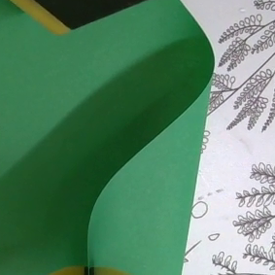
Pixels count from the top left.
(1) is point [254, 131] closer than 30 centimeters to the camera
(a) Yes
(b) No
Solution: (a) Yes
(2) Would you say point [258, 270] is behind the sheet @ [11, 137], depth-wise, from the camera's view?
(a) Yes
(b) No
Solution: (a) Yes
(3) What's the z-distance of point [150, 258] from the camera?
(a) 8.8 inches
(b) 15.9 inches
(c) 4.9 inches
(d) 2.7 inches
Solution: (c) 4.9 inches
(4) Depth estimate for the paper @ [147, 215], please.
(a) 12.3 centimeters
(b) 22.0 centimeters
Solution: (a) 12.3 centimeters
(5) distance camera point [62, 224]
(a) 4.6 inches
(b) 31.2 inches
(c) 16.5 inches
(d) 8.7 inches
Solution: (a) 4.6 inches
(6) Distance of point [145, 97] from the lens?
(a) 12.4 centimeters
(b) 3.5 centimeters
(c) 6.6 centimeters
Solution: (a) 12.4 centimeters
